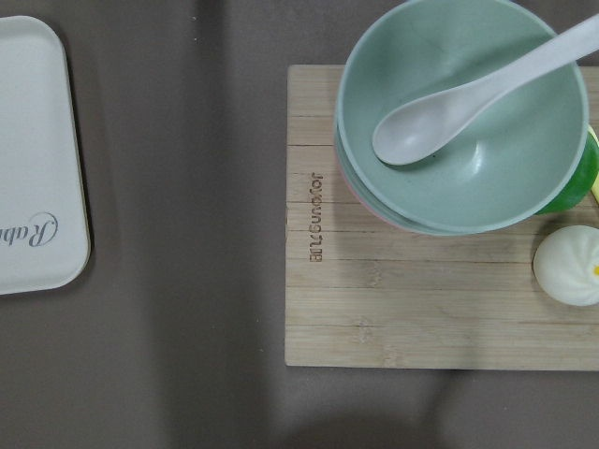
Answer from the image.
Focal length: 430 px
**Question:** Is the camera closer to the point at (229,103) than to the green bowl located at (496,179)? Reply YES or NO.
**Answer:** NO.

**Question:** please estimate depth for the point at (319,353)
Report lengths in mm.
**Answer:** 347

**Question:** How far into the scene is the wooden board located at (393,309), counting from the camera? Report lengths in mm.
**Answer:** 345

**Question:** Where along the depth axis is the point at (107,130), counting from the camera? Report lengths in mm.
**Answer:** 358

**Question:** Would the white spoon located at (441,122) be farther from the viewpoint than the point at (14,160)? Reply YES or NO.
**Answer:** NO.

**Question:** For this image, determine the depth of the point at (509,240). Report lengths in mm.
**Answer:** 343

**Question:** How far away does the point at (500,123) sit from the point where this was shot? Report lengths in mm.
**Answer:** 279

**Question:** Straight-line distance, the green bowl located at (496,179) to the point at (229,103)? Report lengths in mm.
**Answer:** 211

